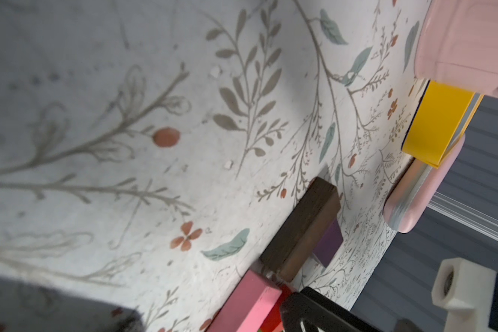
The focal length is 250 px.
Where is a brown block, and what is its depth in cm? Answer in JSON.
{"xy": [283, 257], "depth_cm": 14.4}
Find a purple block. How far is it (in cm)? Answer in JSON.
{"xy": [326, 249], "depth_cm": 19.5}
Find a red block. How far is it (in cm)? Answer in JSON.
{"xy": [271, 327], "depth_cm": 15.8}
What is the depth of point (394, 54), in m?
0.165
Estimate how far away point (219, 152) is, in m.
0.089
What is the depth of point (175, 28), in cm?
6.1
